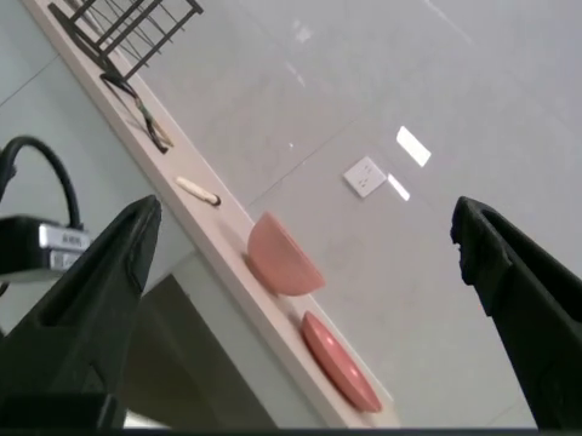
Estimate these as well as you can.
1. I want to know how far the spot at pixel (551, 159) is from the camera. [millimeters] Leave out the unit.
992
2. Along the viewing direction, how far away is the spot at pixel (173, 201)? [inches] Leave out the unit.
19.5
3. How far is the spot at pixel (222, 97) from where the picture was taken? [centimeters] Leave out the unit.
121.9
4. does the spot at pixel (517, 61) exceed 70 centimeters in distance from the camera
yes
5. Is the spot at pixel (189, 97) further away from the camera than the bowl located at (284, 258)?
yes
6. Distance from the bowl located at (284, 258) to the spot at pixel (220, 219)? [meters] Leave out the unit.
0.148
